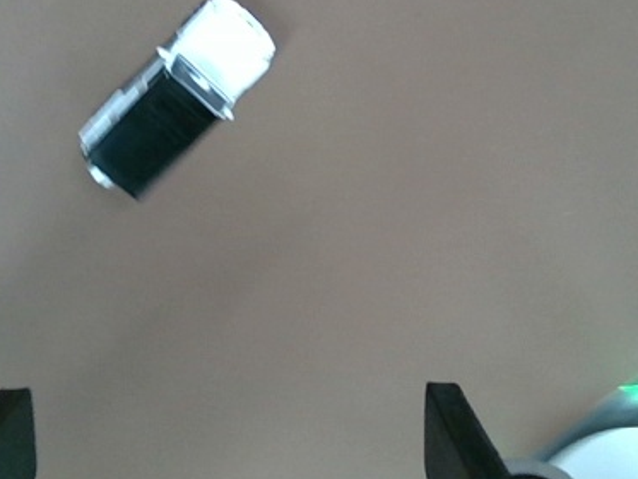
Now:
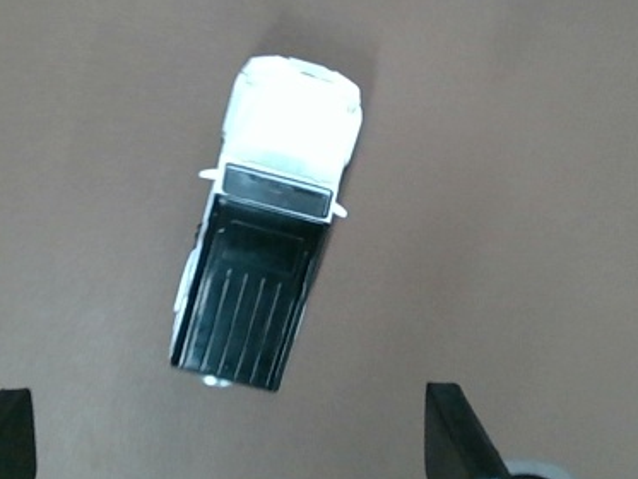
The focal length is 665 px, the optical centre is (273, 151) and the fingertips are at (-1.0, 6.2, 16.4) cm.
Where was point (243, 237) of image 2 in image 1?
[168, 102]
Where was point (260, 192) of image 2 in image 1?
[191, 81]
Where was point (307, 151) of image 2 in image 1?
[227, 69]
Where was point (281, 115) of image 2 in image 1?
[222, 40]
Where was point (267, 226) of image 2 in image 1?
[186, 103]
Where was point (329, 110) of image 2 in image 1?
[251, 51]
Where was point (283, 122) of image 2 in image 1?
[221, 45]
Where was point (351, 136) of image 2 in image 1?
[257, 74]
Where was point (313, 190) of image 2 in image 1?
[221, 95]
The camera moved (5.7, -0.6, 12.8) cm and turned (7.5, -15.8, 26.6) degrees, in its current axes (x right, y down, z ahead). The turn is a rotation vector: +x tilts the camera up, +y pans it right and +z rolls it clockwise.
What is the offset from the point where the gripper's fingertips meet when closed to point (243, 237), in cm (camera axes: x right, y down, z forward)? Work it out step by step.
Match in image 1: (168, 102)
Lens distortion: small
Corrected for the turn = (168, 102) rotated by (-7.5, 15.8, -26.6) degrees = (356, 197)
Shift in x = 356 - 243 = 113 px
Pixels from centre = 356 - 273 = 83 px
Depth = (focal length * move right - pixels from centre * move ahead) / shift = (665 * 5.7 - 83 * 12.8) / 113 = (3790.5 - 1062.4) / 113 = 2728.1 / 113 = 24.1 cm
Right of the camera = (x - centre x) * depth / focal length = (243 - 273) * 24.1 / 665 = -1.1 cm
Down from the camera = (y - centre y) * depth / focal length = (237 - 151) * 24.1 / 665 = 3.1 cm
Offset = (right, down, depth) - fingertips = (-1.1, 3.1, 24.1) - (-1.0, 6.2, 16.4) = (-0.1, -3.1, 7.7) cm
If I closed now, would that point be between the fingertips? no
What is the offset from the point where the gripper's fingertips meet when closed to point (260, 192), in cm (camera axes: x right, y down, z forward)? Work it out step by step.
Match in image 1: (191, 81)
Lens distortion: small
Corrected for the turn = (191, 81) rotated by (-7.5, 15.8, -26.6) degrees = (367, 168)
Shift in x = 367 - 260 = 107 px
Pixels from centre = 367 - 273 = 94 px
Depth = (focal length * move right - pixels from centre * move ahead) / shift = (665 * 5.7 - 94 * 12.8) / 107 = (3790.5 - 1203.2) / 107 = 2587.3 / 107 = 24.2 cm
Right of the camera = (x - centre x) * depth / focal length = (260 - 273) * 24.2 / 665 = -0.5 cm
Down from the camera = (y - centre y) * depth / focal length = (192 - 151) * 24.2 / 665 = 1.5 cm
Offset = (right, down, depth) - fingertips = (-0.5, 1.5, 24.2) - (-1.0, 6.2, 16.4) = (0.5, -4.7, 7.8) cm
If I closed now, would that point be between the fingertips? no
